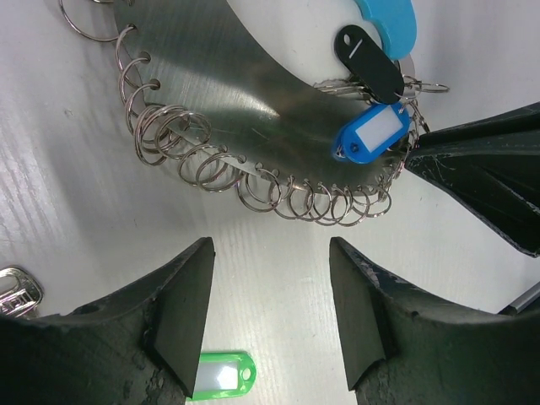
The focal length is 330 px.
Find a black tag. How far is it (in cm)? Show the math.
Location: (366, 61)
Endpoints: (339, 31), (399, 97)
Size in the image = √((399 − 339)² + (97 − 31)²) = 89 px
Physical size ≈ 4.9 cm
Distance = focal length × physical size / size in the image = 330 × 4.9 / 89 = 18.2 cm
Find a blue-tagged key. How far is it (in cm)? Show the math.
Location: (366, 137)
Endpoints: (338, 160), (403, 108)
Size in the image = √((403 − 338)² + (160 − 108)²) = 83 px
Physical size ≈ 4.8 cm
Distance = focal length × physical size / size in the image = 330 × 4.8 / 83 = 19.1 cm
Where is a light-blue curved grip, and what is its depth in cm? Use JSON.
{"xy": [392, 17], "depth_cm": 17.5}
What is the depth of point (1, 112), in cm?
11.0
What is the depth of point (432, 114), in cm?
21.6
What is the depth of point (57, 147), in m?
0.120
